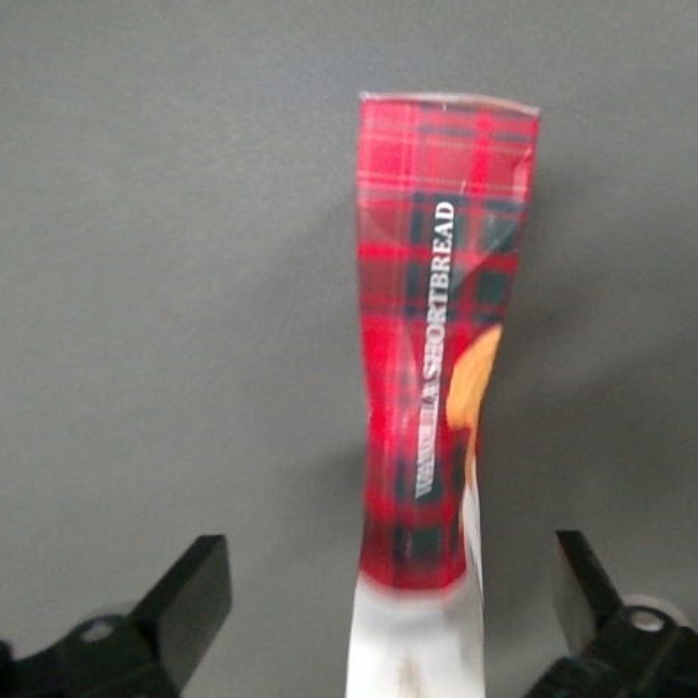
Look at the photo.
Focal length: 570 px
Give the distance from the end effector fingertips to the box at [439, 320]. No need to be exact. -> 7 centimetres
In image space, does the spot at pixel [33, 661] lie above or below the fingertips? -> below
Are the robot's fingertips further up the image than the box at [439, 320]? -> no
